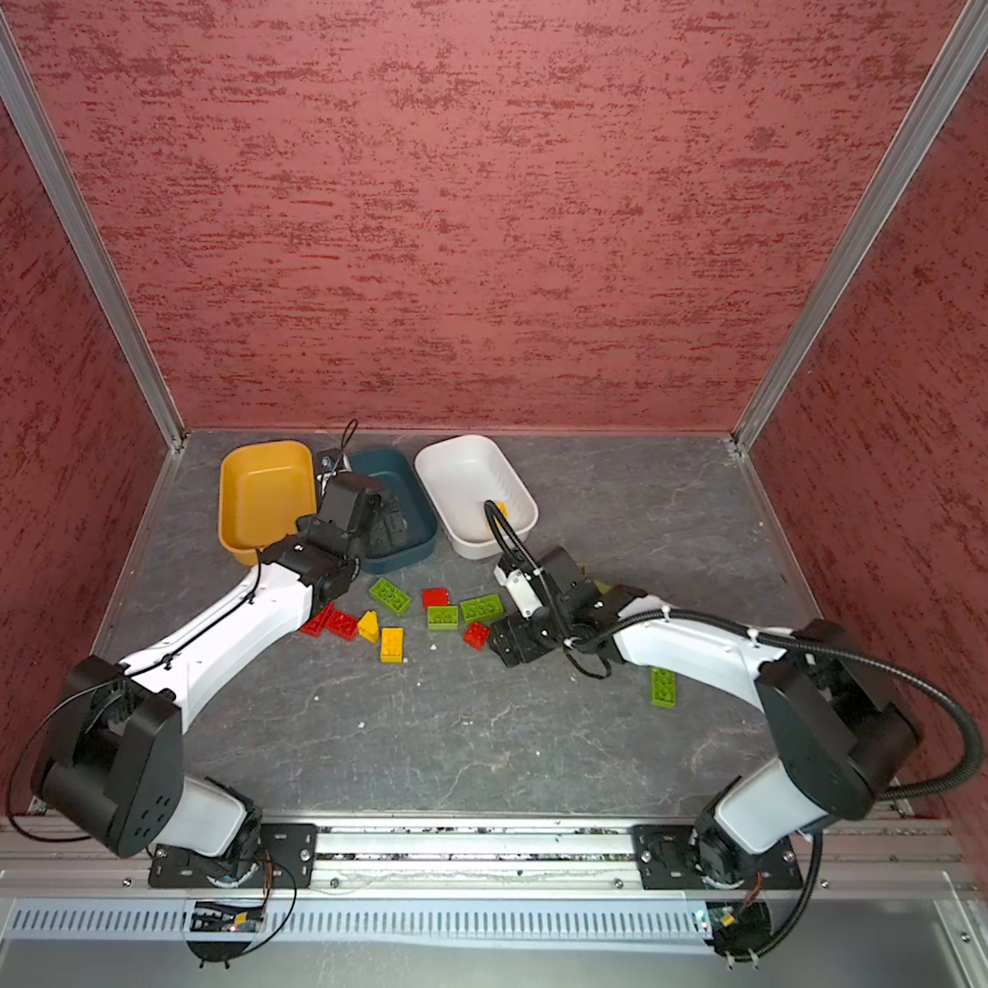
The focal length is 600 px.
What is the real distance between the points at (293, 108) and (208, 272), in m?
0.312
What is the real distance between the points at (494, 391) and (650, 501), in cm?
36.7
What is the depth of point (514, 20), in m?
0.722
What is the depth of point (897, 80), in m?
0.785
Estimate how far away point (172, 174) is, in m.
0.872
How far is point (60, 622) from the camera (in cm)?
89.8
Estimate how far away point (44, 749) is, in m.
0.444
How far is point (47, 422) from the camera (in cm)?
86.4
